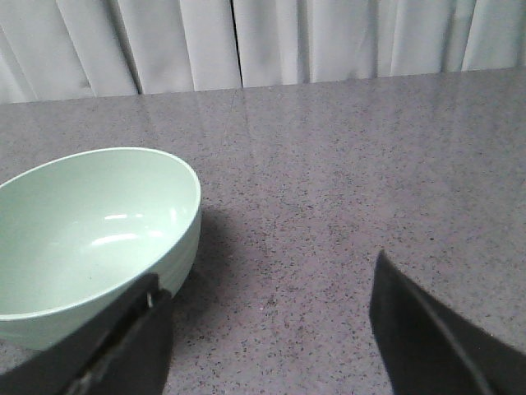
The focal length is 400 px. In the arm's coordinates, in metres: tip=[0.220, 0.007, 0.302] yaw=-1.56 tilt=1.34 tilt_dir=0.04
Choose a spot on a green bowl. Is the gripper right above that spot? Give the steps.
Green bowl: at (92, 220)
Where the gripper would land: below the picture
Error right in the picture ≈ -0.192 m
Error up in the picture ≈ 0.243 m
Picture right, in the arm's axes = (cos(yaw), sin(yaw)) = (cos(-1.56), sin(-1.56)) = (0.011, -1.000)
Picture up, in the arm's axes = (-sin(yaw), cos(yaw)) = (1.000, 0.011)
Move = error right × picture right + error up × picture up = -0.192 × (0.011, -1.000) + 0.243 × (1.000, 0.011) = (0.241, 0.195) m
New position = tip + move = (0.220, 0.007) + (0.241, 0.195) = (0.461, 0.202) m
Distance to move = √(0.241² + 0.195²) = 0.310 m
Lined up (within 0.02 m)? 0.310 ≥ 0.02, so no
